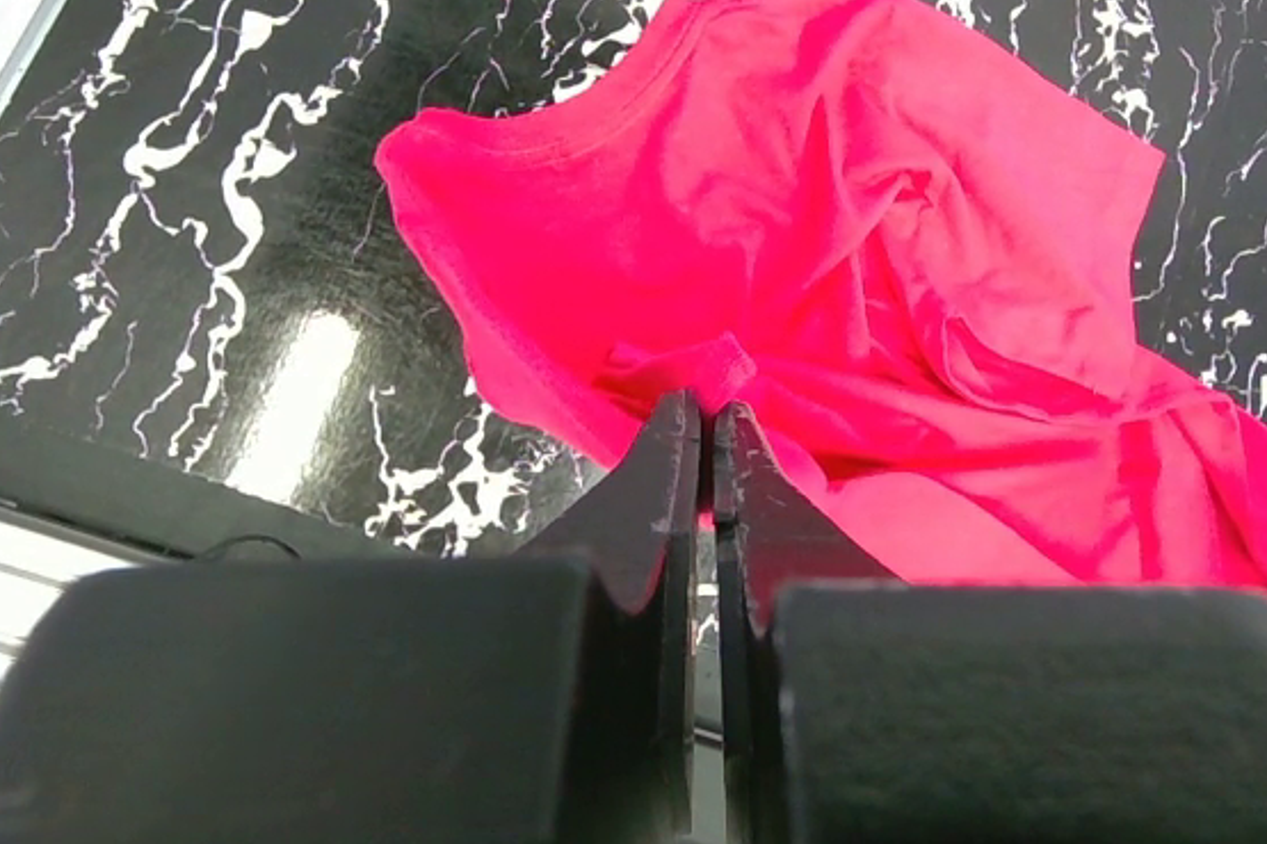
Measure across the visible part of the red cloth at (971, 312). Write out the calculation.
Real span ≈ 47.1 cm
Endpoints: (444, 110), (1258, 422)
Span in pixels = sqrt((1258 - 444)^2 + (422 - 110)^2) = 872 px
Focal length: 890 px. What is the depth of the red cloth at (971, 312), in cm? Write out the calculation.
Distance = focal length * real span / span in pixels = 890 * 47.1 / 872 = 48.1 cm
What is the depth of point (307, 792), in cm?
3.0
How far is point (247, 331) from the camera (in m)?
0.400
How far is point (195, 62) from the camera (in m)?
0.403
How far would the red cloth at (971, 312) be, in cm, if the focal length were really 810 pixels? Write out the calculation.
Distance = focal length * real span / span in pixels = 810 * 47.1 / 872 = 43.8 cm
